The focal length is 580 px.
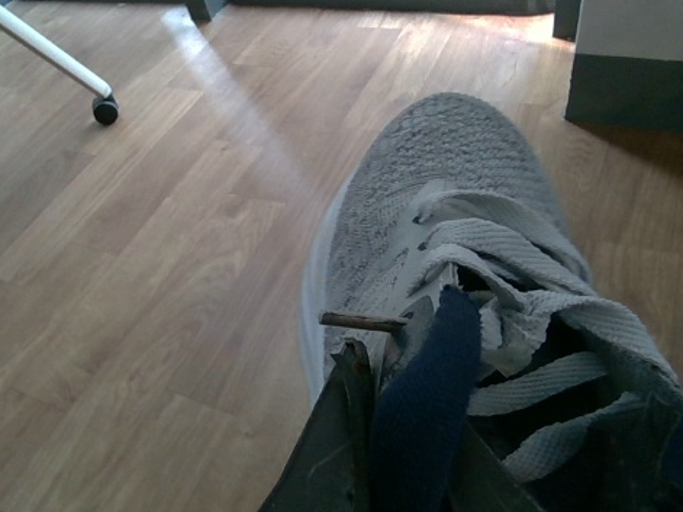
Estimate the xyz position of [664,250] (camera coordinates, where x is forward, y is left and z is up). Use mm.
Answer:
(714, -392, 7)

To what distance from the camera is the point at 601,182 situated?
0.802 m

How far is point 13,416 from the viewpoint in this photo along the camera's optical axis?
2.496ft

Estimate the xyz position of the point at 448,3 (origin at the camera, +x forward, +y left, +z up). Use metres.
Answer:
(1.233, -0.231, 0.544)

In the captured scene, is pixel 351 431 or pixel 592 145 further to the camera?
pixel 592 145

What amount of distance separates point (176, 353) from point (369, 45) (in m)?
0.778

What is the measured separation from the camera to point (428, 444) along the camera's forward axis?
0.213 ft

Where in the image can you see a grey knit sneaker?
(435, 189)

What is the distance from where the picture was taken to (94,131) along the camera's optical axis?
1226mm

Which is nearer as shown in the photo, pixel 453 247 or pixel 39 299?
pixel 453 247

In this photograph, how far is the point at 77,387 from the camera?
2.522 ft

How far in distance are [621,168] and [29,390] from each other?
0.873 meters

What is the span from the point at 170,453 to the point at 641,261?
607 mm

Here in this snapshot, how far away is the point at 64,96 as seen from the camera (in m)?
1.379

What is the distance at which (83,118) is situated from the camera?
1.280m

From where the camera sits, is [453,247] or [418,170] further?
[418,170]

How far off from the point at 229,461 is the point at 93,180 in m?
0.683

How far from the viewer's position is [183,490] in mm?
643
